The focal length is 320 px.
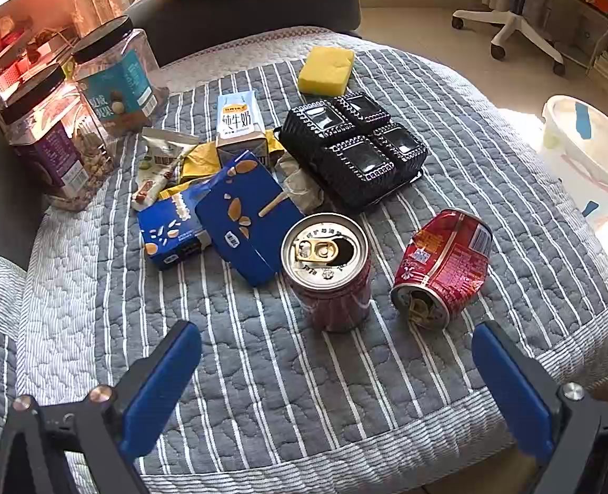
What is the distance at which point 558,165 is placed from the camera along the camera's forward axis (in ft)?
0.977

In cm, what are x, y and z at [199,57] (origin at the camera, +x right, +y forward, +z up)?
(-19.2, 48.2, 32.7)

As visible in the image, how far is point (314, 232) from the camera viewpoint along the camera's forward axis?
0.611 ft

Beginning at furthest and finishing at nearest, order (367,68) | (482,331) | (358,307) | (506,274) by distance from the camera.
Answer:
(367,68) > (506,274) > (358,307) > (482,331)

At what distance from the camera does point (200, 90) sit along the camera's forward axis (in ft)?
1.380

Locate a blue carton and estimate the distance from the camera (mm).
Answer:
[245,218], 257 mm

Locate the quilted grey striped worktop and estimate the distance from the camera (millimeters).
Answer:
(402, 407), 199 millimeters

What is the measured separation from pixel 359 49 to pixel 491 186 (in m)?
0.309

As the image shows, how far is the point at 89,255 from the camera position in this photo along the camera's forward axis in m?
0.298

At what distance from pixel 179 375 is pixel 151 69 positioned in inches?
16.82

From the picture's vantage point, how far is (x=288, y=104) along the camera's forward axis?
0.390 meters

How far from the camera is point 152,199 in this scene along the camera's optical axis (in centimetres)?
29.7

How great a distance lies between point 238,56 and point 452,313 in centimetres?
49.1

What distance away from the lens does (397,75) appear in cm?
39.9

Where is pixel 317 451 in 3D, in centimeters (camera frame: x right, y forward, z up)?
(0.6, 19.0, -13.9)

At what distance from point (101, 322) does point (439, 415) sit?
29.3 cm

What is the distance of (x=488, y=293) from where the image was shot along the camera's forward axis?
0.762ft

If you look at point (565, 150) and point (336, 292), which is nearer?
point (336, 292)

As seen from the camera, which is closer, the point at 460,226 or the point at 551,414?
the point at 551,414

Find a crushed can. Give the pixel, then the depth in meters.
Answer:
[442, 268], 0.219 meters
